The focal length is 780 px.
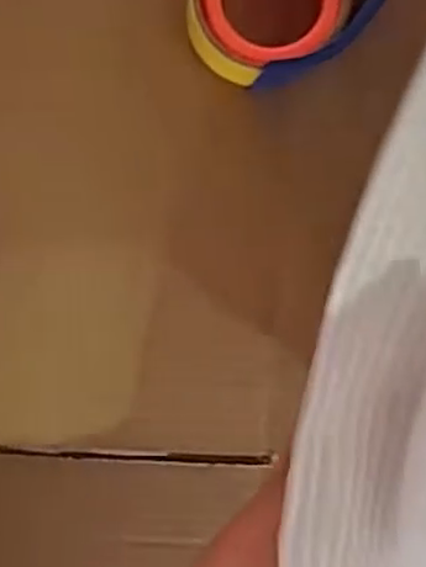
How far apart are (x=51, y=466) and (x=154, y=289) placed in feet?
0.384

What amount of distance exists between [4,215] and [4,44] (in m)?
0.096

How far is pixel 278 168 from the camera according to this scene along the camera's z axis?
18.11 inches

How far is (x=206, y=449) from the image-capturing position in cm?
47.0

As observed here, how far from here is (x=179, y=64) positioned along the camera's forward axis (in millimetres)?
437

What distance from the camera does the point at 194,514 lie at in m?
0.467

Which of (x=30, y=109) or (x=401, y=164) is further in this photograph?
(x=30, y=109)

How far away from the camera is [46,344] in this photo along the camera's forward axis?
44.6 cm

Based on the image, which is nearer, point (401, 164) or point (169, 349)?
point (401, 164)

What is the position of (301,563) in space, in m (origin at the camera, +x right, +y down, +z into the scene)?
(0.033, 0.106, 0.309)

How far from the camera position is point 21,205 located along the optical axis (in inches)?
17.19

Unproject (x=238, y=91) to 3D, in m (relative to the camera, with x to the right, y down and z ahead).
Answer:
(0.015, -0.111, 0.446)

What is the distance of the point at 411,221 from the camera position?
0.316 m

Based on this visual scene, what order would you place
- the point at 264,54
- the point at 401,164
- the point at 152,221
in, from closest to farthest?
the point at 401,164
the point at 264,54
the point at 152,221

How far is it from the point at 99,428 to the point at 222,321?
96 millimetres

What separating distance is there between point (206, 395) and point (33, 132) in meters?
0.184

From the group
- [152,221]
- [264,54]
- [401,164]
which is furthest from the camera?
[152,221]

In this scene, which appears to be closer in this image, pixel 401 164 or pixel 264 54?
pixel 401 164

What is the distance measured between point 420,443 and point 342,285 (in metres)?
0.086

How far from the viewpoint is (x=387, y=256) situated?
31.5 centimetres

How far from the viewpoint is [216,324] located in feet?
1.539

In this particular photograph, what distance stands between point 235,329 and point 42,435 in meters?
0.128

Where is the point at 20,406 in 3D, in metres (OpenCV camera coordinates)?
(-0.111, 0.071, 0.445)
